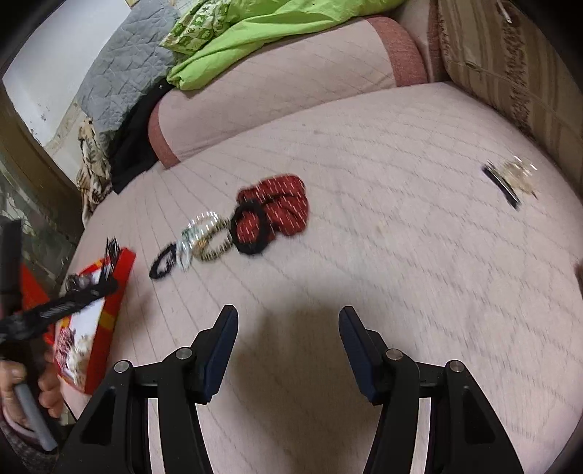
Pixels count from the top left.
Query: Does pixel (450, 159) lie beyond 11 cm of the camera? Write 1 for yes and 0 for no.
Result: 1
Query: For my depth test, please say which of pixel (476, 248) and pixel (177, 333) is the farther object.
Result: Of pixel (476, 248) and pixel (177, 333), the more distant from the viewpoint is pixel (177, 333).
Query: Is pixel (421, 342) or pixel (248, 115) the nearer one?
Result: When pixel (421, 342) and pixel (248, 115) are compared by distance to the camera, the closer is pixel (421, 342).
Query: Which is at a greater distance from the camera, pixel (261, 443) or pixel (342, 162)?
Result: Depth comparison of pixel (261, 443) and pixel (342, 162): the farther is pixel (342, 162).
